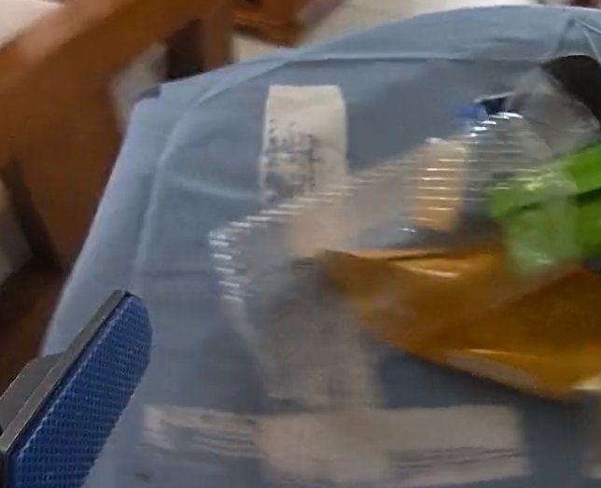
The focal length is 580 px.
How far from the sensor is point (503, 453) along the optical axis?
0.537 feet

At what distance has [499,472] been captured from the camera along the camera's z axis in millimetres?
161

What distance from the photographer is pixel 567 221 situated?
15.0 cm

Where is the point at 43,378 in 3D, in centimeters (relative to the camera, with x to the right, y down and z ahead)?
(-4.4, 2.4, 9.0)

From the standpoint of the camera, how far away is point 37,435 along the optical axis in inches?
3.06

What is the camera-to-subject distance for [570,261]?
0.493 ft

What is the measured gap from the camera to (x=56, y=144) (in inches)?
28.67

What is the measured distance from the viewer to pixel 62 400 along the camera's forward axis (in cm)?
8.7

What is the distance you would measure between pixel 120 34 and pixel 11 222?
1.059ft

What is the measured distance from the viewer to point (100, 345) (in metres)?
0.103

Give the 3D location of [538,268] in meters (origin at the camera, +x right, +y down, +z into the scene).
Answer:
(0.066, 0.008, 0.153)

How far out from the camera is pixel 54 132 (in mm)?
716

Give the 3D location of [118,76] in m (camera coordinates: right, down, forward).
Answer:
(-0.275, -0.237, 0.803)
